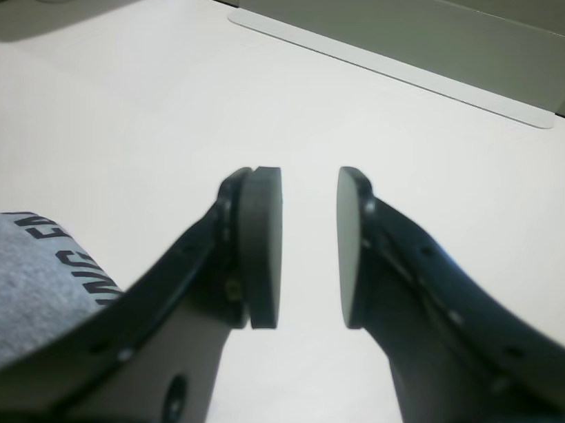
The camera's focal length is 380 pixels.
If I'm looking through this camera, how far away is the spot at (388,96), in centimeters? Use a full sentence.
In camera coordinates, the spot at (388,96) has a depth of 51.2 cm.
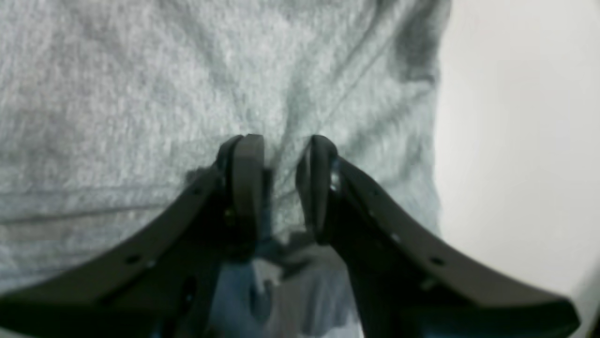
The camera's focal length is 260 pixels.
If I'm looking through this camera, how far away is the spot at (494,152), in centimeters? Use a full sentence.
In camera coordinates, the spot at (494,152) has a depth of 15.0 cm.
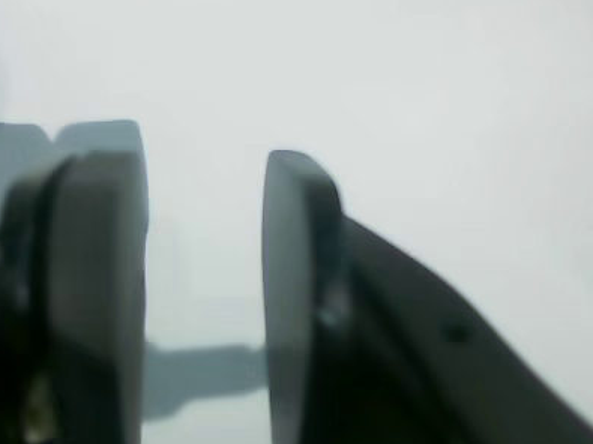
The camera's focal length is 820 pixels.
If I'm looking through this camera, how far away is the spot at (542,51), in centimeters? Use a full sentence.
In camera coordinates, the spot at (542,51) has a depth of 18.3 cm.
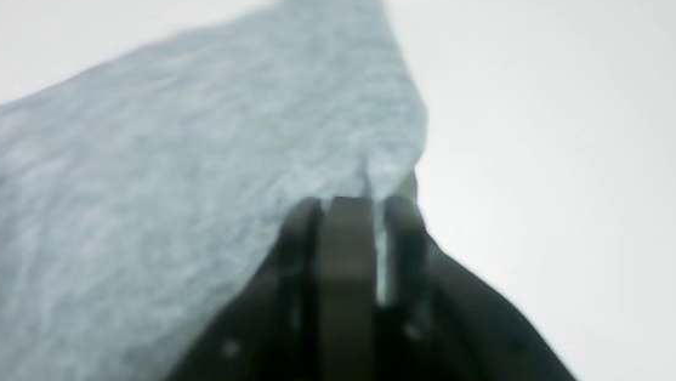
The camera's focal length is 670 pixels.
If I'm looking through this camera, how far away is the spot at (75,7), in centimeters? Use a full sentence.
In camera coordinates, the spot at (75,7) has a depth of 18.5 cm.
